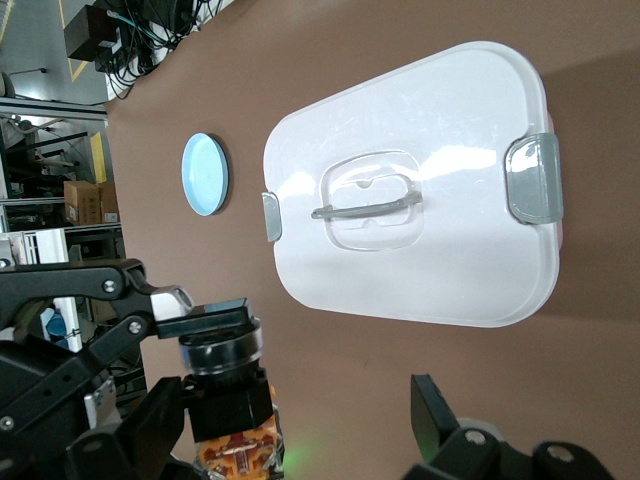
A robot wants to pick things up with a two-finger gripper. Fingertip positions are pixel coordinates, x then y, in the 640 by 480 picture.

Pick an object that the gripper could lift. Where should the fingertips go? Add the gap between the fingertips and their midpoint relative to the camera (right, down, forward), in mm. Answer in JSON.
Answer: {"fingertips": [[361, 195], [365, 223]], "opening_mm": 29, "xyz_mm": [41, -32, 393]}

